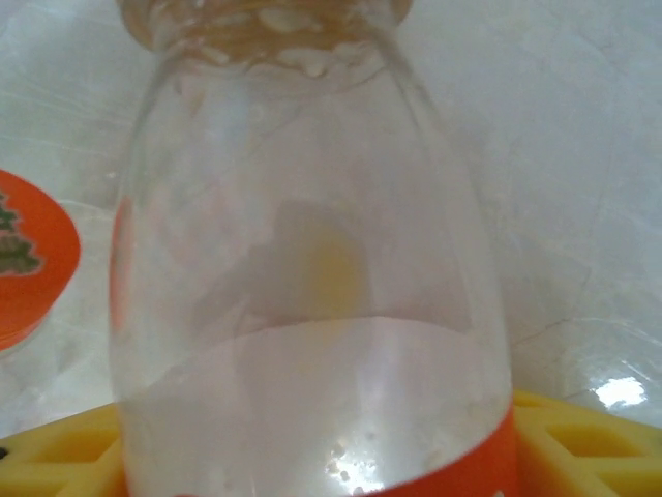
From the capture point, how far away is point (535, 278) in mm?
84

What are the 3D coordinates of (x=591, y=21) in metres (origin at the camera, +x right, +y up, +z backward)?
(0.048, 0.042, -0.073)

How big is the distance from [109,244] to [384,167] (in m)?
0.072

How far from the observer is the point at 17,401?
11.9 centimetres

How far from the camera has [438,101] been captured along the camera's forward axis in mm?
81

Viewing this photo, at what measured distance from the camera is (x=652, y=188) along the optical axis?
0.076 metres

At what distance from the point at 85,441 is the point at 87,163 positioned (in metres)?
0.065

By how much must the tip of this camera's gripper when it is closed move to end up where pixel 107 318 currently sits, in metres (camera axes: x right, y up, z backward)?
(-0.060, 0.017, -0.014)

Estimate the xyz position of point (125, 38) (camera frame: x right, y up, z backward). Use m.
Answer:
(-0.046, 0.048, -0.092)

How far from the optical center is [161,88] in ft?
0.294

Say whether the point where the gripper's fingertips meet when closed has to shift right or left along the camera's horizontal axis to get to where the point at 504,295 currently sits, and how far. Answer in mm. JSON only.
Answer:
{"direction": "right", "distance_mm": 36}

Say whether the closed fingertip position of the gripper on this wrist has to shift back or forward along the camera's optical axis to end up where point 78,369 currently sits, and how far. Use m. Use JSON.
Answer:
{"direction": "forward", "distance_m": 0.020}

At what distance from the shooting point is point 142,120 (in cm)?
9.4

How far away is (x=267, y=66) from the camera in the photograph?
0.265ft

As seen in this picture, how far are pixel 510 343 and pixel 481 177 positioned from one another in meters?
0.036

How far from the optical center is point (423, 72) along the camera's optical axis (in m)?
0.081

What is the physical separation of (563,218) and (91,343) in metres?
0.119

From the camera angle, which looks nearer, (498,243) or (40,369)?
(498,243)

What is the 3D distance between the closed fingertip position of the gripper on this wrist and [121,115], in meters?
0.084

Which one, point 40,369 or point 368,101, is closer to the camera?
point 368,101

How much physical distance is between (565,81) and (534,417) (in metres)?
0.062

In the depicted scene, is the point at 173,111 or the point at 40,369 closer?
the point at 173,111

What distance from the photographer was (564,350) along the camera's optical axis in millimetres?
85

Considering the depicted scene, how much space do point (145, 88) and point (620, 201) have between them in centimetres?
10.3

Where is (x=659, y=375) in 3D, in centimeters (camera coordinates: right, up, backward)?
(6.8, -2.6, -8.2)
